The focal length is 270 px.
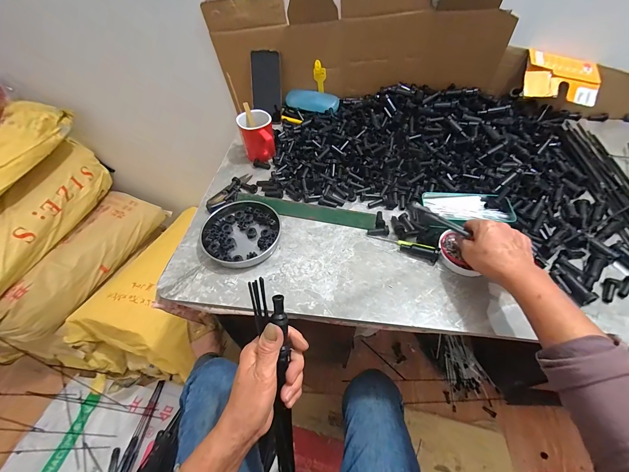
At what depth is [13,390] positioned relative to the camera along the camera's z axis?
1.166 metres

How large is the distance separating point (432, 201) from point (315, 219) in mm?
225

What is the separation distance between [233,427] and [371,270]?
0.954 feet

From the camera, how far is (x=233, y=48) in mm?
717

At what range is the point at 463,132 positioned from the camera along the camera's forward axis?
0.611 metres

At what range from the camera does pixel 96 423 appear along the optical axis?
3.498 feet

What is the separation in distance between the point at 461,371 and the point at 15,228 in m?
1.557

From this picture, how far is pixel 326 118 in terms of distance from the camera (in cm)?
68.6

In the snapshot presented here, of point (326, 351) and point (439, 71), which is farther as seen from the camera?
point (326, 351)

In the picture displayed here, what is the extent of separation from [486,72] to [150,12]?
1479 mm

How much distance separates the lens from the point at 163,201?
6.246ft

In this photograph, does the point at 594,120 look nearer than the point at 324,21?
No

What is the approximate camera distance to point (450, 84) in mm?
702

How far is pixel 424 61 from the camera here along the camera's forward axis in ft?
2.226

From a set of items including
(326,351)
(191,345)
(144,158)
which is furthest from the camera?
(144,158)

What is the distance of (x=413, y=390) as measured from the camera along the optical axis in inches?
40.95

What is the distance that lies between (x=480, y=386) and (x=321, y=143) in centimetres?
106.3

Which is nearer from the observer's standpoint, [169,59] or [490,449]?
[490,449]

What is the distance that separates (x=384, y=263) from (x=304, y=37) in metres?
0.587

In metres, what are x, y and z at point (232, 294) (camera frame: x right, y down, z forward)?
(-0.134, 0.095, 0.445)

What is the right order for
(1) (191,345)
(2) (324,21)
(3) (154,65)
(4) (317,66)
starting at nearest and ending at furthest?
(2) (324,21) → (4) (317,66) → (1) (191,345) → (3) (154,65)

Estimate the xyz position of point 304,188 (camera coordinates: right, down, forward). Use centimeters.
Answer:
(-2.1, -10.1, 57.6)

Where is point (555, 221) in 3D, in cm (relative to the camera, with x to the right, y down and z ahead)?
(44.3, -2.7, 50.4)
